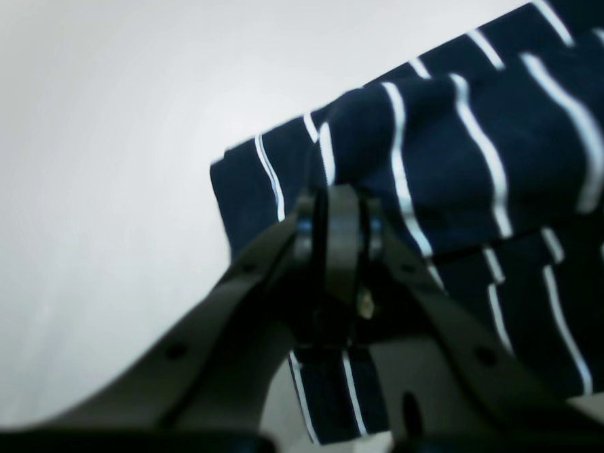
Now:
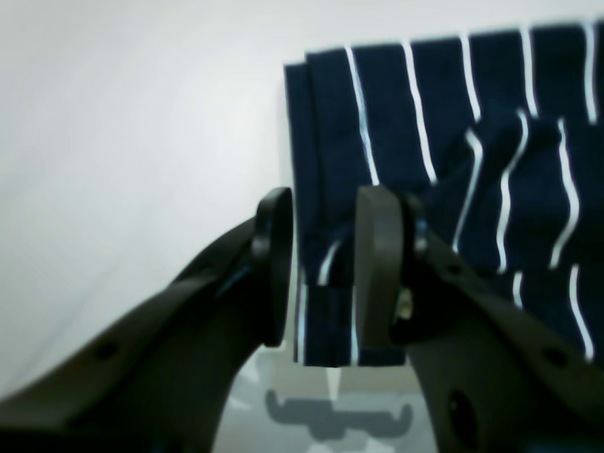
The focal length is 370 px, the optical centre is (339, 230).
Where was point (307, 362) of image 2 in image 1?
[319, 438]
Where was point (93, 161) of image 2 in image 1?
[99, 303]
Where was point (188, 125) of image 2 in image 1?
[163, 252]
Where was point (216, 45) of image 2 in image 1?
[163, 175]
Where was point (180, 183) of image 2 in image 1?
[173, 303]
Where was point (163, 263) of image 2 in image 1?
hidden
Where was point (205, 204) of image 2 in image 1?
hidden
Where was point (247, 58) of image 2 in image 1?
[192, 179]
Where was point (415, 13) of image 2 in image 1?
[327, 91]
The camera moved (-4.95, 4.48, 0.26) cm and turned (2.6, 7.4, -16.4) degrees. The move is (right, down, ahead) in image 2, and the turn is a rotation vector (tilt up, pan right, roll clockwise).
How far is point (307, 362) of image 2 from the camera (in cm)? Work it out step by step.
In image 1: (319, 438)
Lens distortion: small
Corrected for the turn = (319, 438) rotated by (-2.6, -7.4, 16.4) degrees = (206, 444)
Parallax in x = 206 - 307 = -101 px
Pixels from centre = 206 - 339 = -133 px
Depth = (focal length × move right - pixels from centre × move ahead) / parallax = (370 × (-4.95) - (-133) × 0.26) / (-101) = (-1831.5 - (-34.58)) / (-101) = -1796.92 / (-101) = 17.8 cm
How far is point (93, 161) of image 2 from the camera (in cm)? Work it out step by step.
In image 1: (99, 303)
Lens distortion: small
Corrected for the turn = (99, 303) rotated by (-2.6, -7.4, 16.4) degrees = (8, 243)
Parallax in x = 8 - 93 = -85 px
Pixels from centre = 8 - 339 = -331 px
Depth = (focal length × move right - pixels from centre × move ahead) / parallax = (370 × (-4.95) - (-331) × 0.26) / (-85) = (-1831.5 - (-86.06)) / (-85) = -1745.44 / (-85) = 20.5 cm
